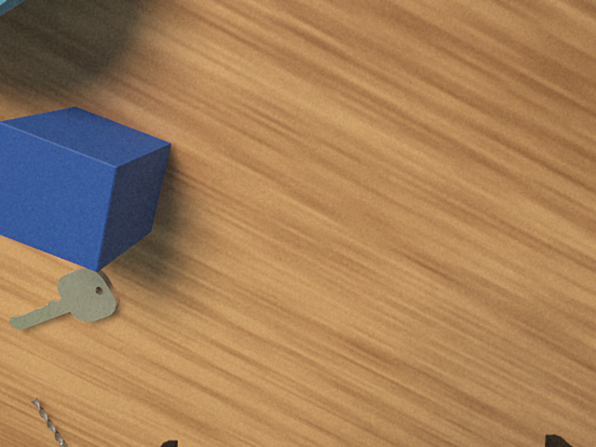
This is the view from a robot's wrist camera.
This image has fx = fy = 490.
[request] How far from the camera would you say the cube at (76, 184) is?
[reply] 16.2 centimetres.
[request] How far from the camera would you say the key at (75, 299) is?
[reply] 22.5 centimetres.
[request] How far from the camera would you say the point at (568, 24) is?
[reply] 15.2 centimetres.
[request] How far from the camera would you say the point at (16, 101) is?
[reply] 20.0 centimetres.
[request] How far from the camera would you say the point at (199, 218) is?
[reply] 20.2 centimetres.
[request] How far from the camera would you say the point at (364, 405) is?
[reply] 21.9 centimetres.
